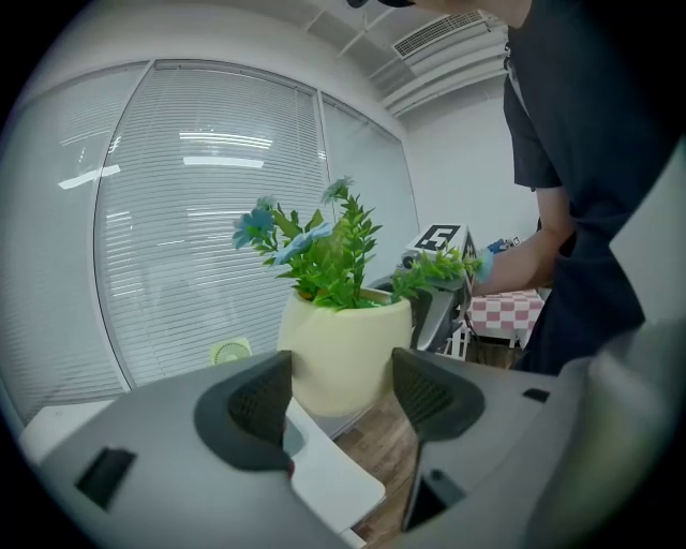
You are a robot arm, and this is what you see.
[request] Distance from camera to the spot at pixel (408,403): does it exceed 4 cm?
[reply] Yes.
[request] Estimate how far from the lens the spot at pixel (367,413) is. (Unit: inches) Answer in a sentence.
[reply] The distance from the camera to the spot at pixel (367,413) is 33.0 in.
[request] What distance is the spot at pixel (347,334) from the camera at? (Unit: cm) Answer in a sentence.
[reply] The spot at pixel (347,334) is at a depth of 7.5 cm.
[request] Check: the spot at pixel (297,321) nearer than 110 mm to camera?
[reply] Yes.
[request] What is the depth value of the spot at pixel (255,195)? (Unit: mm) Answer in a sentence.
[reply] The spot at pixel (255,195) appears at a camera distance of 517 mm.
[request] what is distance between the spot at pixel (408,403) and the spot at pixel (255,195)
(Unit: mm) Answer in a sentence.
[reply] The distance separating the spot at pixel (408,403) and the spot at pixel (255,195) is roughly 678 mm.
